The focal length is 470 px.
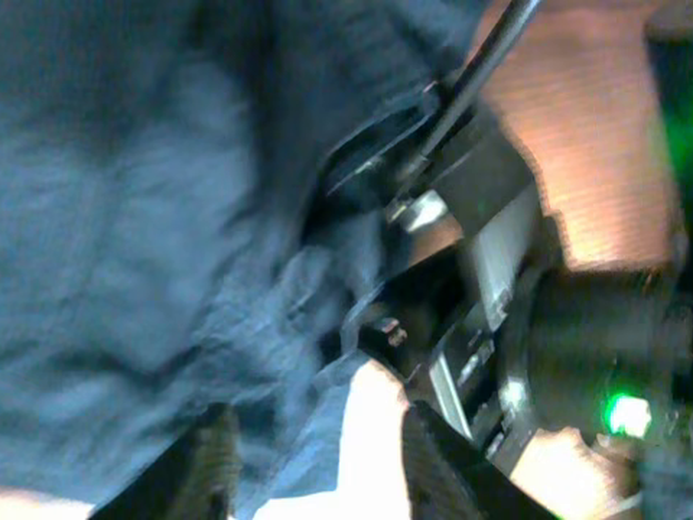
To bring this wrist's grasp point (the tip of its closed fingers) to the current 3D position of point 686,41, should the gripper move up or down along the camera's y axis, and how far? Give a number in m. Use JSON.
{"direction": "up", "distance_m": 0.073}

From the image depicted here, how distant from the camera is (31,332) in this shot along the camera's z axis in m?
0.203

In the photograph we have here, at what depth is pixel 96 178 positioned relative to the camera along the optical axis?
0.195 meters

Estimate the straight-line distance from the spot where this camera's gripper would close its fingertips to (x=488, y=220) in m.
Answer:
0.083

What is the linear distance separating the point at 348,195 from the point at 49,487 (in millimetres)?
209

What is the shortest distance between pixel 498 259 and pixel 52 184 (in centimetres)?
17.9

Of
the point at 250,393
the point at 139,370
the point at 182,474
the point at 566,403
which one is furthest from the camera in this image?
the point at 250,393

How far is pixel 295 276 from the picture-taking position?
0.779 ft

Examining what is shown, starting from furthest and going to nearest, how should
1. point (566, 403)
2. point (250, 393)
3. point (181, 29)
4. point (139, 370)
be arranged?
point (250, 393)
point (139, 370)
point (181, 29)
point (566, 403)

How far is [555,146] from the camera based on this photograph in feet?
0.877

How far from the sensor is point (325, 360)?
0.255 metres

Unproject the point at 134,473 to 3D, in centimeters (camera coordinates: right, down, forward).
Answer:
(-11.1, 11.1, 23.7)

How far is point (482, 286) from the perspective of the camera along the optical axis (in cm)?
14.8

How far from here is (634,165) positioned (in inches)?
11.38

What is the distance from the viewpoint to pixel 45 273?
0.651ft

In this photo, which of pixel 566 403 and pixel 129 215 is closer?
pixel 566 403

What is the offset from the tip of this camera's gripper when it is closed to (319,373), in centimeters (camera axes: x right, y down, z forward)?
(-0.8, 2.8, 16.1)

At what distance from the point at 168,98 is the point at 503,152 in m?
0.138

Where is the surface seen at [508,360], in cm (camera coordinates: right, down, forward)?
(5.2, 3.2, 15.3)

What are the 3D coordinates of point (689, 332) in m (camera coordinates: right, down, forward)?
(0.088, 0.019, 0.124)

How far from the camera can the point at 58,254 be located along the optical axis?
19.8 centimetres

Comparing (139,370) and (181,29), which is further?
(139,370)

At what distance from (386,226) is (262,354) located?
0.093 m

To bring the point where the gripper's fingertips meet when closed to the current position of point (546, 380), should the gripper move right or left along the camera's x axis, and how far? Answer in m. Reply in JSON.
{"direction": "right", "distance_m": 0.067}

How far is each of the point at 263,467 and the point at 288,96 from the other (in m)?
0.198

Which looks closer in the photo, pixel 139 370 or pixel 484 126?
pixel 484 126

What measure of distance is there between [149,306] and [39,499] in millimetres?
115
